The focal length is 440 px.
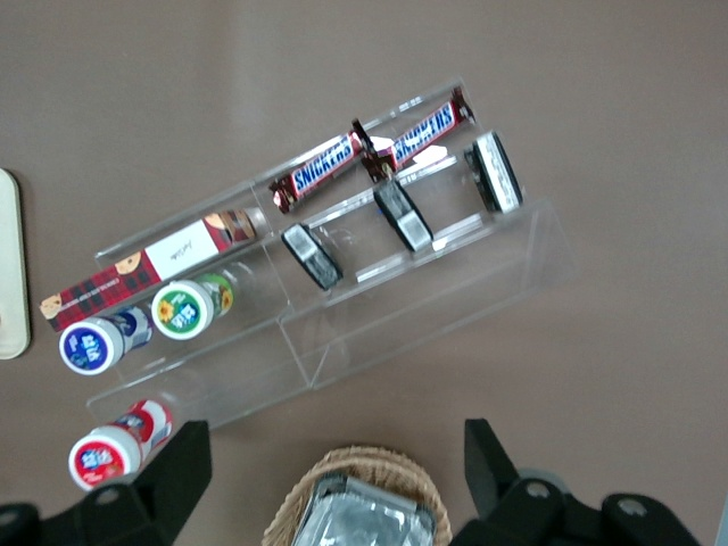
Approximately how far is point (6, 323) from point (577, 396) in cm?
79.5

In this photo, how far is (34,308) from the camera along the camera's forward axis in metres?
0.611

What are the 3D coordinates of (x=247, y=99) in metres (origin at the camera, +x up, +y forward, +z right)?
(0.224, 0.561, -0.156)

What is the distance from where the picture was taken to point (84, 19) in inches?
22.06

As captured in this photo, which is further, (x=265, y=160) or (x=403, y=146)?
(x=265, y=160)

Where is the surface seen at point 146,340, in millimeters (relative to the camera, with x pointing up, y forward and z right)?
(-77, 502, -257)

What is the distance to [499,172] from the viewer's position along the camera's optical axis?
0.417 meters

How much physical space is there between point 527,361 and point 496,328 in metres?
0.061

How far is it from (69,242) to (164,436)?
328 mm

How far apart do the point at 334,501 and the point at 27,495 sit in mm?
475

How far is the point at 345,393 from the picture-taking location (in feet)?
1.973

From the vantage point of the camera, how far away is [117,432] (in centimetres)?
38.9

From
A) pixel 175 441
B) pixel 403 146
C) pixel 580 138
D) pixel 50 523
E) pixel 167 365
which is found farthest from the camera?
pixel 167 365

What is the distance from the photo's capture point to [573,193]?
553 millimetres

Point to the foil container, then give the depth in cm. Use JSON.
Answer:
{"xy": [358, 513], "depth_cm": 56.2}

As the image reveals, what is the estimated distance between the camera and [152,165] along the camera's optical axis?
578mm

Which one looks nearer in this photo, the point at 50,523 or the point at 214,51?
the point at 50,523

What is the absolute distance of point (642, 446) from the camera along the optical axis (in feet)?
1.927
